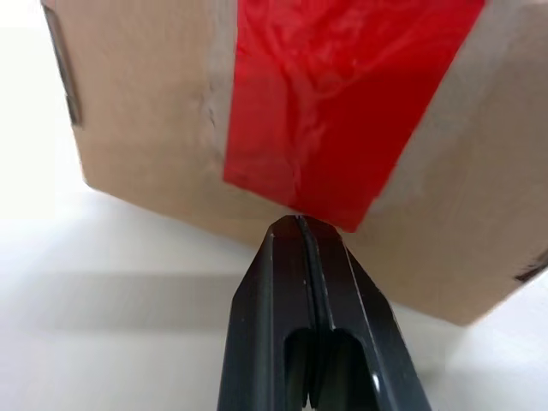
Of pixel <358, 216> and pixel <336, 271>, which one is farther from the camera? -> pixel <358, 216>
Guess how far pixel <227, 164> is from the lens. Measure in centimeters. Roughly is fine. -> approximately 9 cm
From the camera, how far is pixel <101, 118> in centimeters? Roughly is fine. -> approximately 10 cm
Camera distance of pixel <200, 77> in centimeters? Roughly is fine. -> approximately 8 cm
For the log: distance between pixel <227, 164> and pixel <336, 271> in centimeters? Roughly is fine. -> approximately 4 cm
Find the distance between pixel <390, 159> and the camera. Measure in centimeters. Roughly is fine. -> approximately 8 cm
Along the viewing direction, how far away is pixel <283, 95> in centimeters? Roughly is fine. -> approximately 7 cm
